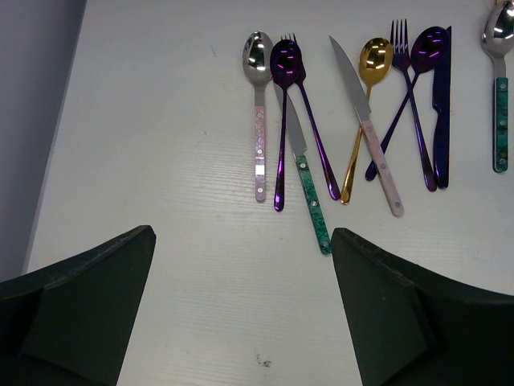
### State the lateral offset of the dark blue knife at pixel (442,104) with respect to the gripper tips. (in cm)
22.7 centimeters right

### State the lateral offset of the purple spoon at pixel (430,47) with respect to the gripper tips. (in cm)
21.4 centimeters right

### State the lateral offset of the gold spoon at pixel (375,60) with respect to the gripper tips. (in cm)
14.7 centimeters right

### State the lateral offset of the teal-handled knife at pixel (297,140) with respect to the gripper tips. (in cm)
5.6 centimeters right

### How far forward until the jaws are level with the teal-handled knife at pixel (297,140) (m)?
About 0.208 meters

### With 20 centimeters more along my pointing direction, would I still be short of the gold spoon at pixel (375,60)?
Yes

